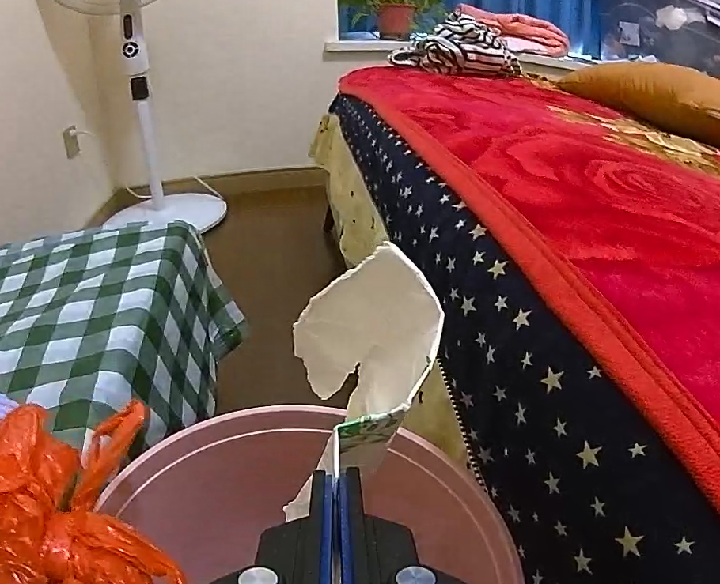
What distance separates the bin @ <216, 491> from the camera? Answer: 0.303m
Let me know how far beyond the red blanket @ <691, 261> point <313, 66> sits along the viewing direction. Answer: 1.224m
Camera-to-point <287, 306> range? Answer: 1.074m
